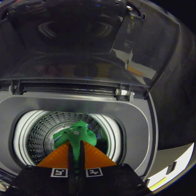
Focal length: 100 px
Tell me how far into the scene the point at (x=96, y=73) sits, measured from the camera. Answer in mm.
roughly 162 millimetres

Which one is deeper in the image, the point at (x=110, y=126) or the point at (x=25, y=80)?
the point at (x=110, y=126)

How far from the point at (x=110, y=126) is the point at (x=22, y=80)? Answer in mm.
roughly 231 millimetres

Which is at less depth: the point at (x=22, y=80) or the point at (x=151, y=109)?
the point at (x=22, y=80)

distance camera the point at (x=22, y=93)
Answer in mm.
roughly 148 millimetres

What is the distance between the camera and the point at (x=5, y=100)? Answer in mm.
roughly 128 millimetres

